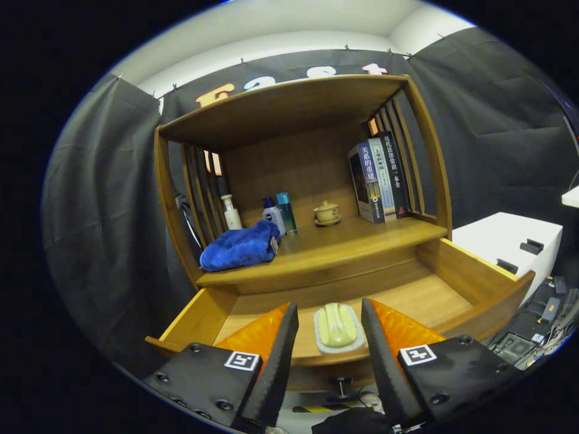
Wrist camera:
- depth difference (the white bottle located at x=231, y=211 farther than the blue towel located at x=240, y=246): 218mm
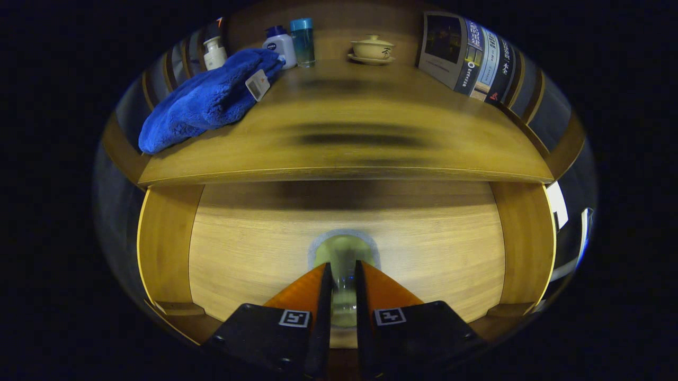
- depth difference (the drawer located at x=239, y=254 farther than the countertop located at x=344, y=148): 84mm
